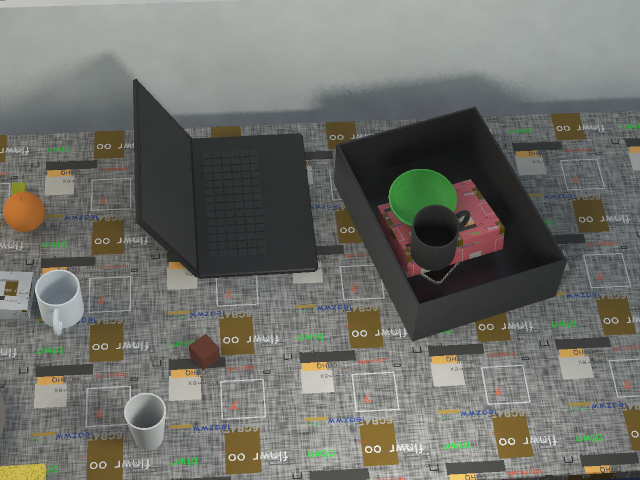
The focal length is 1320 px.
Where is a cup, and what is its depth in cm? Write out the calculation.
Pixel: (146, 420)
Endpoints: (145, 393), (145, 449)
Apparent size = 449 - 393 = 56 px
True size ≈ 10.1 cm
Depth = focal length × true size / apparent size = 1320 × 10.1 / 56 = 238.1 cm
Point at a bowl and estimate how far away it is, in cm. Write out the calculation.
Pixel: (420, 193)
Endpoints: (390, 205), (451, 184)
Apparent size = √((451 - 390)² + (205 - 184)²) = 65 px
True size ≈ 12.6 cm
Depth = focal length × true size / apparent size = 1320 × 12.6 / 65 = 255.9 cm
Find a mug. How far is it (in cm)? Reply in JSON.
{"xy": [436, 234], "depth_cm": 247.0}
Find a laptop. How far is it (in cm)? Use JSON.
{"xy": [222, 197], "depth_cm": 261.8}
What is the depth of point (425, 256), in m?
2.39
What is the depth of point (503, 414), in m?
2.37
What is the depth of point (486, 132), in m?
2.61
